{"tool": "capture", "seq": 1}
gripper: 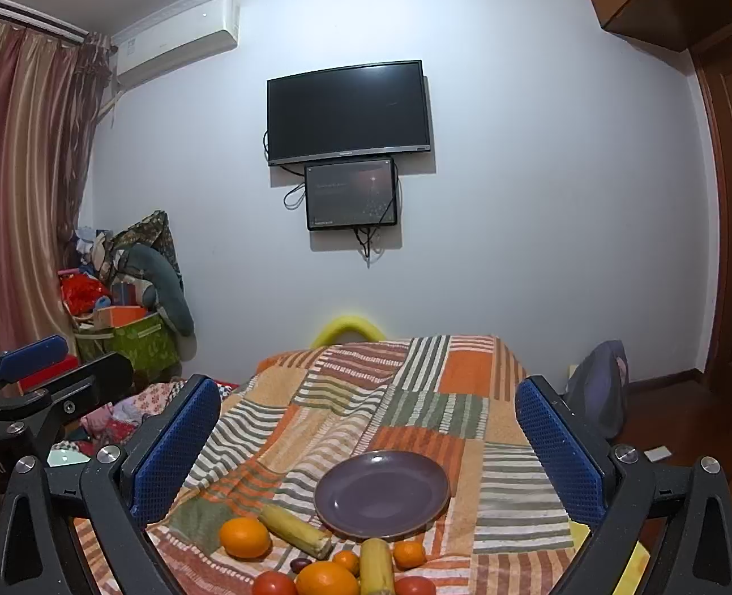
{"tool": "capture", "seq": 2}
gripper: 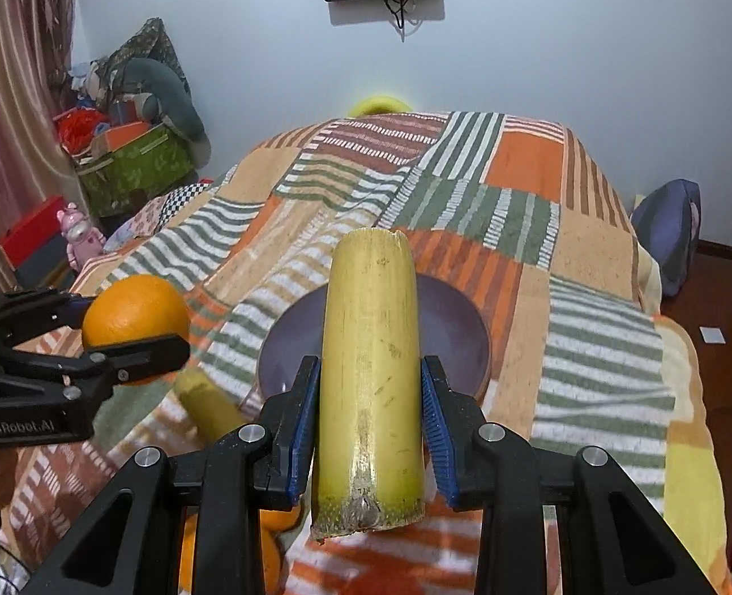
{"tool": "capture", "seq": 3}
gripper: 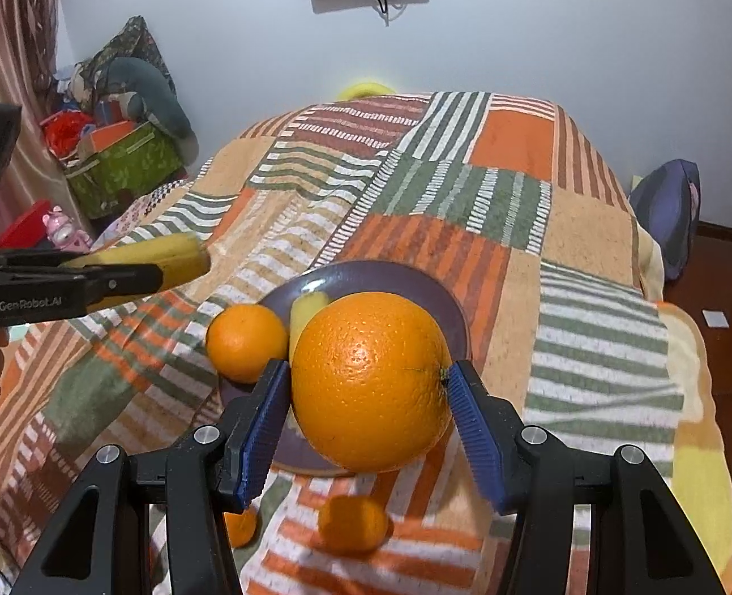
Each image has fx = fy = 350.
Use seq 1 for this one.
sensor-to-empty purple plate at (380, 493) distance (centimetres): 45
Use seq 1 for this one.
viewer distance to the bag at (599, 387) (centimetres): 124
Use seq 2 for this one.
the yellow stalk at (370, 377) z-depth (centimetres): 10
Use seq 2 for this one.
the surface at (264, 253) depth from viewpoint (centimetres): 42
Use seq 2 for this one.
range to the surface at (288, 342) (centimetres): 31
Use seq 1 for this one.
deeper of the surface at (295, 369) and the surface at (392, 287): surface at (392, 287)
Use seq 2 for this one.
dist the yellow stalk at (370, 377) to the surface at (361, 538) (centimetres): 15
